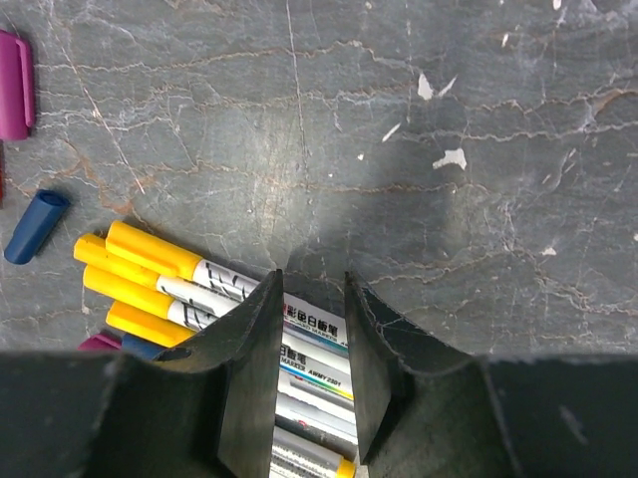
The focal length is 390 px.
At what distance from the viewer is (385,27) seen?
124mm

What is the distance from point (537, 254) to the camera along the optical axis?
134mm

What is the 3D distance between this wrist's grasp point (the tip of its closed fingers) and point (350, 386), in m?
0.046

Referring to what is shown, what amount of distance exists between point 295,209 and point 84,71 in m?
0.099

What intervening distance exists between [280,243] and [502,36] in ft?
0.335

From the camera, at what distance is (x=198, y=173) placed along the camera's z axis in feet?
0.502

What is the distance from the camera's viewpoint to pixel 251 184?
0.149 meters

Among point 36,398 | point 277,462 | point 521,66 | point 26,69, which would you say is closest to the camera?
point 36,398

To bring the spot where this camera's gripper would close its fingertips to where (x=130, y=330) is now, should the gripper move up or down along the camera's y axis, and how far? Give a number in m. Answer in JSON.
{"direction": "down", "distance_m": 0.023}

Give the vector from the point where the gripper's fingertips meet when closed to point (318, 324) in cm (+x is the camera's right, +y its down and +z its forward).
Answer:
(0.2, 1.7, 0.5)

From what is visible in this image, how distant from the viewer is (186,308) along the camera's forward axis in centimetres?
16.3

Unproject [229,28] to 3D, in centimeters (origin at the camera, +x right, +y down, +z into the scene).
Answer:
(-3.1, -7.4, 13.4)

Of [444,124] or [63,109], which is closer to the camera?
[444,124]

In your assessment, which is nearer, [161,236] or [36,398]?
[36,398]

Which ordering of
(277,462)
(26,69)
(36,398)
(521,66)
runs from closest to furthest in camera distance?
(36,398) → (521,66) → (26,69) → (277,462)

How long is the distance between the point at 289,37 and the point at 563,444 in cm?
13.5

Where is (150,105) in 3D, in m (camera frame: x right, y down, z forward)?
(-0.065, -0.052, 0.149)

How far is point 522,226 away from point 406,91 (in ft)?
0.199

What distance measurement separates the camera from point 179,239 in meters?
0.164

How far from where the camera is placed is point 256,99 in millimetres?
139

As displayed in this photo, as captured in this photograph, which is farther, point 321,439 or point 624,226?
point 321,439

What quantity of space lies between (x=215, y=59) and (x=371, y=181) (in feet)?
0.232

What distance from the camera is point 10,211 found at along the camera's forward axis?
0.589ft

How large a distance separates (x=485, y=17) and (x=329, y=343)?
0.406ft

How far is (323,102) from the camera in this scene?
0.135 m

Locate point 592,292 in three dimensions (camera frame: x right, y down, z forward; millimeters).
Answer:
(95, 18, 133)

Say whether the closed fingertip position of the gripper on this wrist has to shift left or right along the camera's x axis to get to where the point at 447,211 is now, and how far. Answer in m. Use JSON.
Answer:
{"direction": "right", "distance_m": 0.047}
